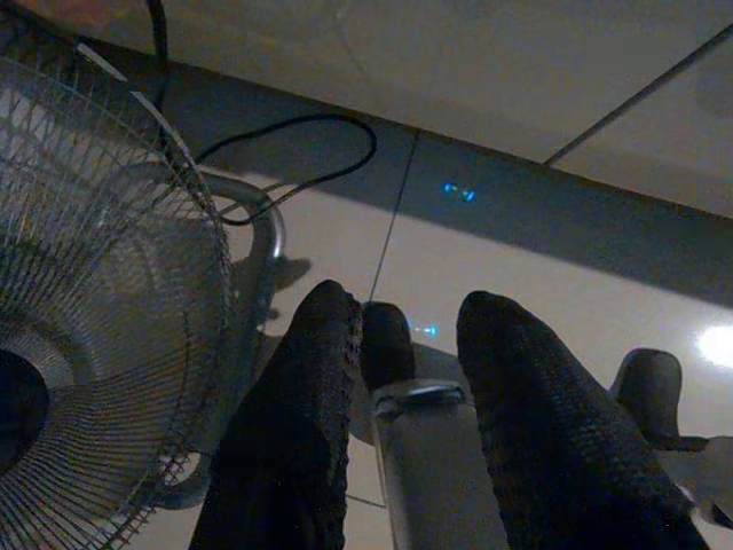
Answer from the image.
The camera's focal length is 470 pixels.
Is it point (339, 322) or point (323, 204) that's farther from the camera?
Point (323, 204) sits farther back.
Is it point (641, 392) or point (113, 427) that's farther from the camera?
Point (641, 392) sits farther back.
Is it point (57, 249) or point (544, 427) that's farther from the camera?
Point (57, 249) sits farther back.
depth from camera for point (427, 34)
Somewhere near 351 millimetres.
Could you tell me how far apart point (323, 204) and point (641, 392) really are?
~463 millimetres
